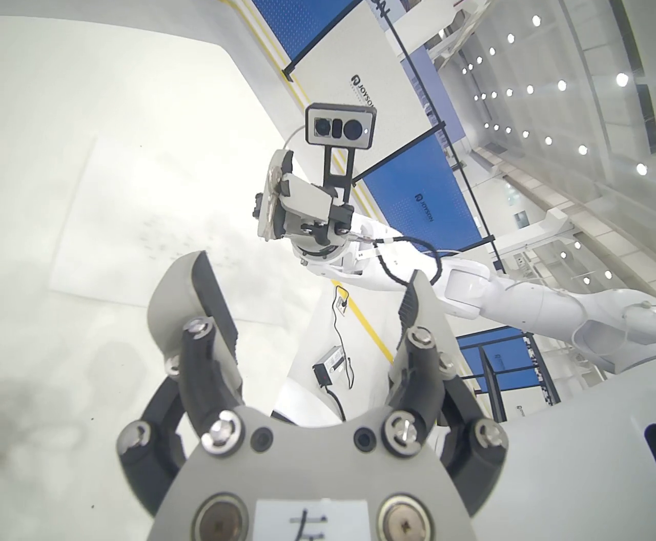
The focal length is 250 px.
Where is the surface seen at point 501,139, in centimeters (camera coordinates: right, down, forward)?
(537.2, -387.7, 689.7)

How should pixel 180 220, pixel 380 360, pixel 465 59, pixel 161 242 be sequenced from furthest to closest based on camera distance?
pixel 465 59 > pixel 380 360 > pixel 180 220 > pixel 161 242

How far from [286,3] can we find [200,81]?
2.77 metres

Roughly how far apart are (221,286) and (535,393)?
537.9 cm

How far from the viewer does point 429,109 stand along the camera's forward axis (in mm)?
2404

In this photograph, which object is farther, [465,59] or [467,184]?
[465,59]

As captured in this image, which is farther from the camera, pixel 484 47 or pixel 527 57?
pixel 484 47

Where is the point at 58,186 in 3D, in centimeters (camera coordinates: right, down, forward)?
(-26.5, -8.5, 22.9)

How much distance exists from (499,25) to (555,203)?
14.037 feet

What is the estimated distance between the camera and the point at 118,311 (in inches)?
9.58

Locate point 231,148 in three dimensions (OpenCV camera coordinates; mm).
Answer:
(-170, -239, 470)

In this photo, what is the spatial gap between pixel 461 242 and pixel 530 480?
9.994ft

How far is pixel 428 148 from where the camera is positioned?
2545 mm

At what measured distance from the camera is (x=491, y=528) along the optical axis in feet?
0.89

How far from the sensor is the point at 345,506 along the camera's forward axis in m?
0.05

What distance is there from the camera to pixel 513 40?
4.73 meters

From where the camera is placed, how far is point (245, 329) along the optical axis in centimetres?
36.6

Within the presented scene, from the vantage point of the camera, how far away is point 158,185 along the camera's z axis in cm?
32.1

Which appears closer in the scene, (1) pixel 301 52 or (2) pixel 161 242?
(2) pixel 161 242

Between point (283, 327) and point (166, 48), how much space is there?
54.3 cm

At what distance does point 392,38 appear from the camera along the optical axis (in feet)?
7.03

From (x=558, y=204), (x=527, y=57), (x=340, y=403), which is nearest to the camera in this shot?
(x=340, y=403)

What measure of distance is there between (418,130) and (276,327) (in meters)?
2.84
